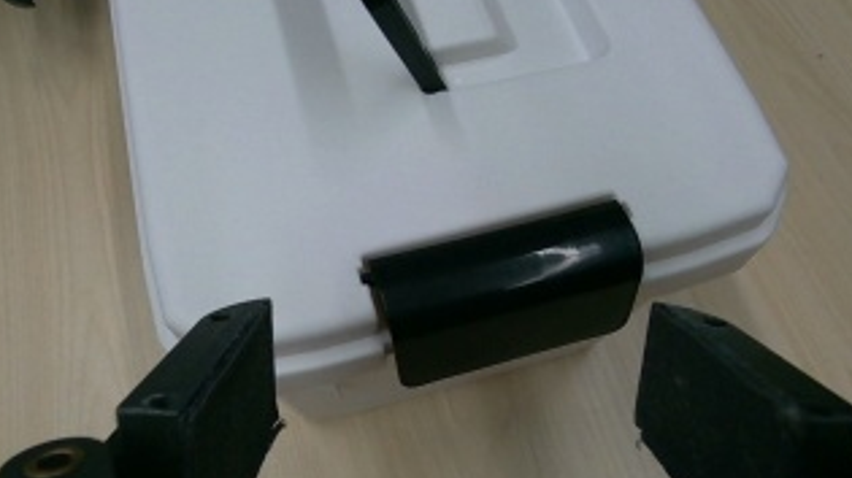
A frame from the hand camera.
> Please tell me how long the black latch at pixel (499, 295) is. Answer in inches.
roughly 2.6 in
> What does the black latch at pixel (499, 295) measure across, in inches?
roughly 1.4 in
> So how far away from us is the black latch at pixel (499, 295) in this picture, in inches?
roughly 5.8 in
